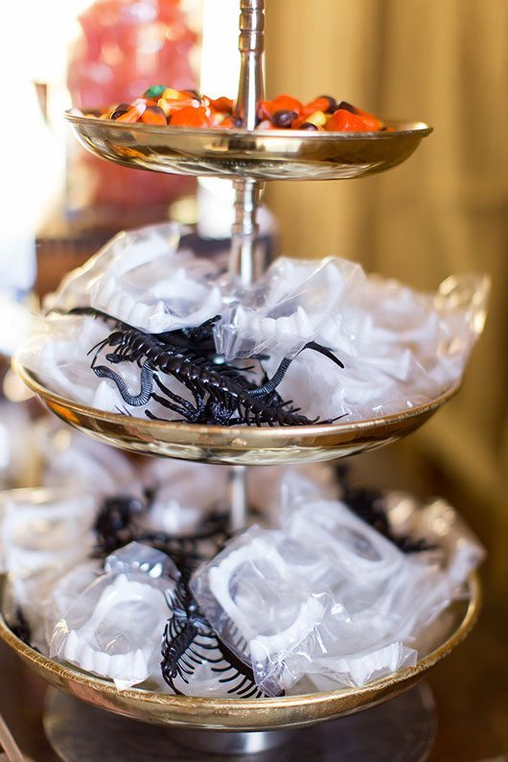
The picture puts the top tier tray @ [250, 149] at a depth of 0.66 m.
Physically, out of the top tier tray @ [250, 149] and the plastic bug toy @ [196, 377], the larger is the top tier tray.
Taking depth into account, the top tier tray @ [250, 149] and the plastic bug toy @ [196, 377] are 0.12 m apart.
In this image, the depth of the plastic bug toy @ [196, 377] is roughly 0.69 m.
